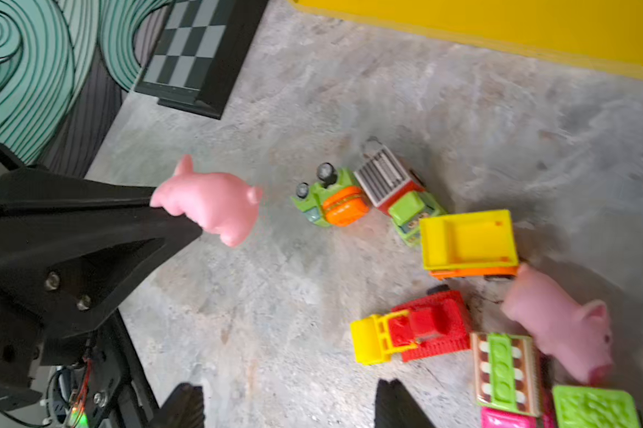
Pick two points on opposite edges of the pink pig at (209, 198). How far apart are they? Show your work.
Physical size ≈ 4.1 cm
Edges: (169, 178), (255, 222)
Size in the image = √((255 - 169)² + (222 - 178)²) = 97 px
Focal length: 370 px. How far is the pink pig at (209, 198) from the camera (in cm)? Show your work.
Distance = focal length · physical size / size in the image = 370 · 4.1 / 97 = 15.6 cm
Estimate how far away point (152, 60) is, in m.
0.475
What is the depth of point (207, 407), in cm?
30.4
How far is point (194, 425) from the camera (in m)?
0.087
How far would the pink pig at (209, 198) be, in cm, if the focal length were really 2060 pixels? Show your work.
Distance = focal length · physical size / size in the image = 2060 · 4.1 / 97 = 87.1 cm
